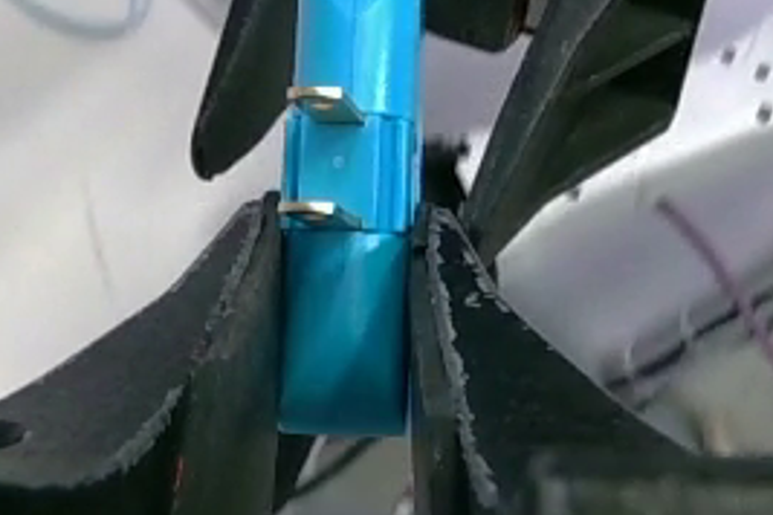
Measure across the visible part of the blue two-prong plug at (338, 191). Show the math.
Actual size ≈ 1.7 cm
Edges: (282, 190), (418, 193)
Size in the image = sqrt((418 - 282)^2 + (193 - 190)^2) = 136 px
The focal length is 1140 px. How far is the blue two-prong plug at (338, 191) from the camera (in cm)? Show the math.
Depth = focal length * actual size / size in the image = 1140 * 1.7 / 136 = 14.2 cm
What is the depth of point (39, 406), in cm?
8.0
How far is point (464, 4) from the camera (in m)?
0.272
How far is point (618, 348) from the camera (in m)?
0.907
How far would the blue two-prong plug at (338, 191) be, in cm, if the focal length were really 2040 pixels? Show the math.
Depth = focal length * actual size / size in the image = 2040 * 1.7 / 136 = 25.5 cm
